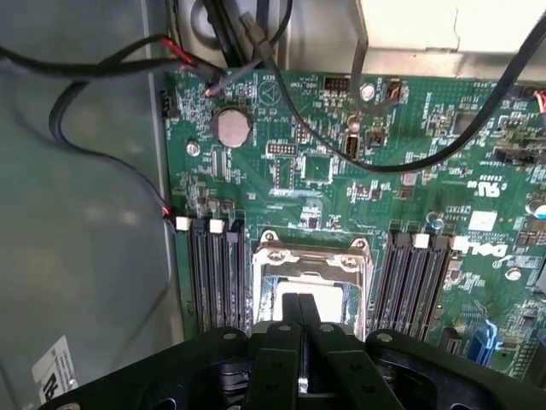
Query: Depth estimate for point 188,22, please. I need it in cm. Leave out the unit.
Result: 19
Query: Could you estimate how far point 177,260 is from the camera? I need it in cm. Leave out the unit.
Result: 23
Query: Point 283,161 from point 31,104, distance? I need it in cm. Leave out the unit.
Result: 12
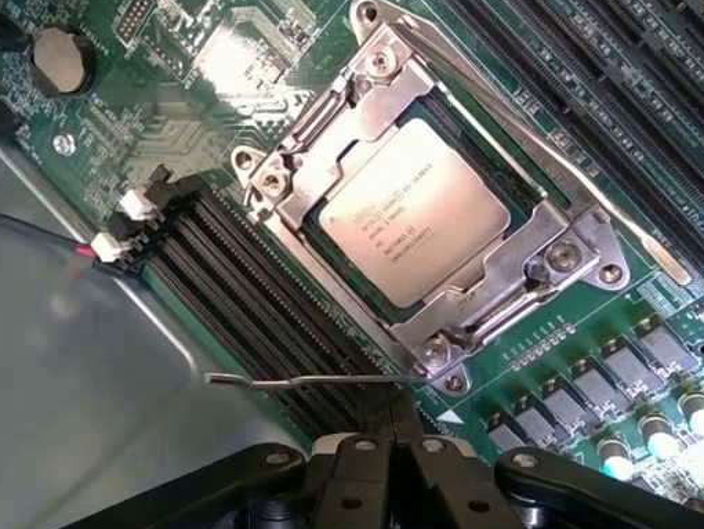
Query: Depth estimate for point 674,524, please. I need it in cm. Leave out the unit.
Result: 8
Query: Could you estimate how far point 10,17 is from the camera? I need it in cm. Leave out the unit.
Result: 18
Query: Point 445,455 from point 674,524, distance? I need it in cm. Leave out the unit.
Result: 4
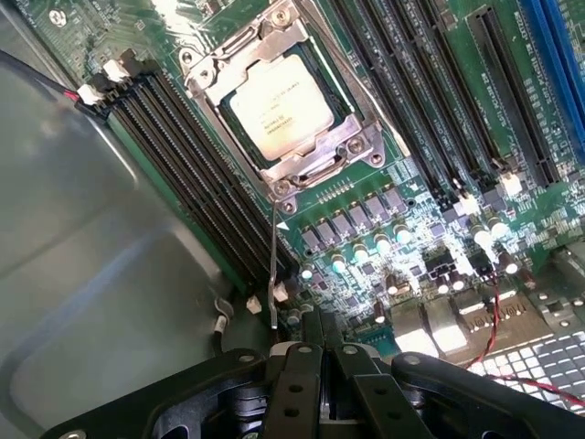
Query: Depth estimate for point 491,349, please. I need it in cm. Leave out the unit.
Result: 19
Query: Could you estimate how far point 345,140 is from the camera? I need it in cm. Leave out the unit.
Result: 18
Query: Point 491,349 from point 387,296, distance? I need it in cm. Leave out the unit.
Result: 6
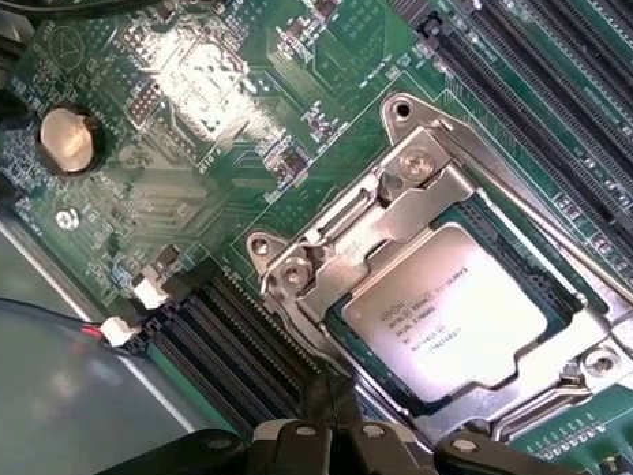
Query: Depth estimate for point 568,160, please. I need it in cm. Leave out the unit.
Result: 13
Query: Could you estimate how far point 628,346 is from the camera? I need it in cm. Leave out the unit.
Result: 14
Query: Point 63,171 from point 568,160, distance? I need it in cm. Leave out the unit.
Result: 15
